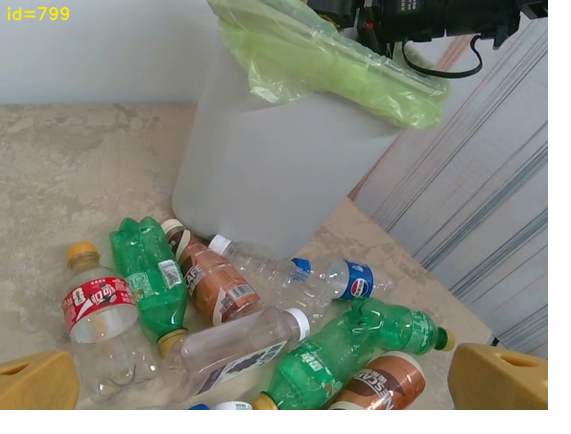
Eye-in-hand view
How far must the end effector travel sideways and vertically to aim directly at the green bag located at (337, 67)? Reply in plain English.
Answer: Move the gripper 2.6 in right and 2.2 in up.
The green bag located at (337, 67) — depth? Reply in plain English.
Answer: Roughly 12.3 in.
